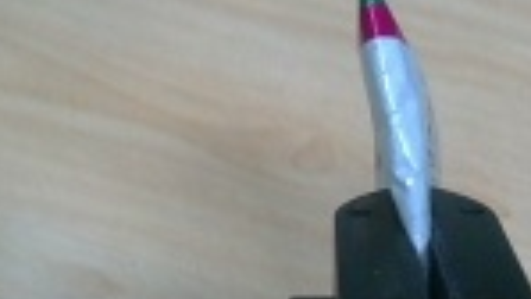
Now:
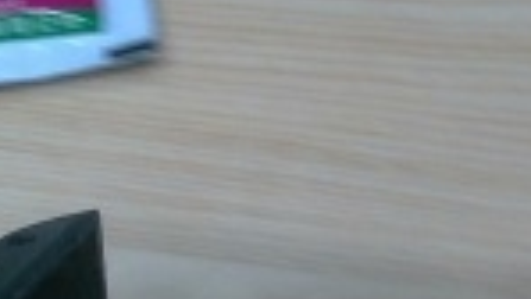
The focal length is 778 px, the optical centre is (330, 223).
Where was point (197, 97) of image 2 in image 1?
out of view
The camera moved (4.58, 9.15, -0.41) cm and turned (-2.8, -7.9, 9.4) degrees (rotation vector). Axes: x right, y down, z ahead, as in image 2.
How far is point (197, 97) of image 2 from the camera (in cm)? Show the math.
Match in image 1: out of view, so can't triangulate
Depth: about 16.1 cm
